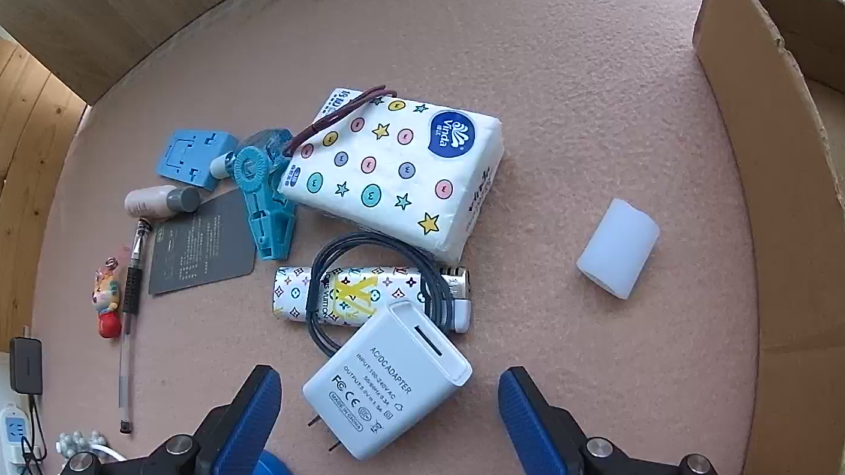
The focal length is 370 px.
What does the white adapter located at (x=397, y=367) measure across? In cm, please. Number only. 3
